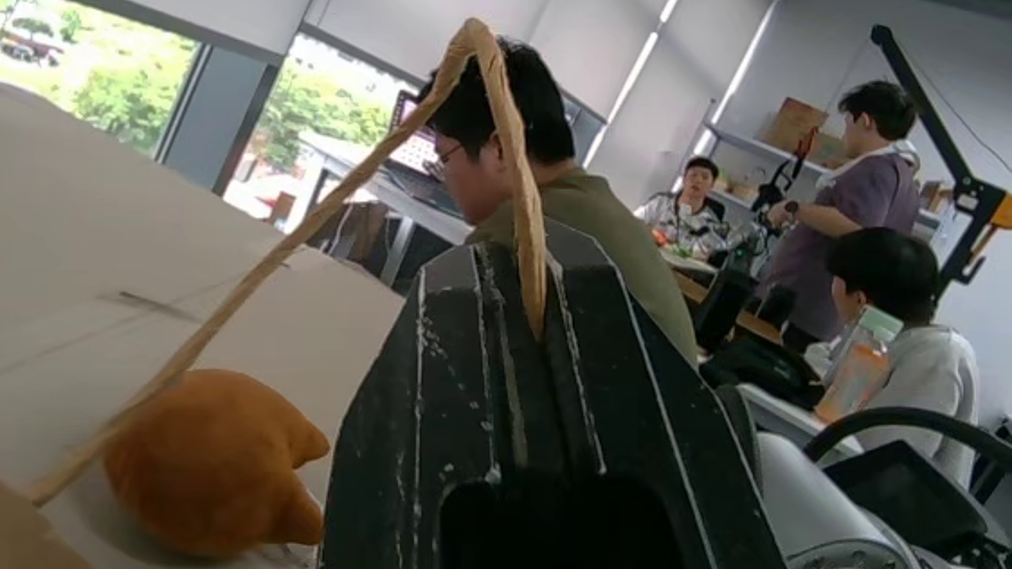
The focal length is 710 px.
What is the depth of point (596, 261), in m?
0.075
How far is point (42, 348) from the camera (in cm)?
35.4
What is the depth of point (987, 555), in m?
0.229
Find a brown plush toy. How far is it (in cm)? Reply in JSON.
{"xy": [202, 469], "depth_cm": 27.0}
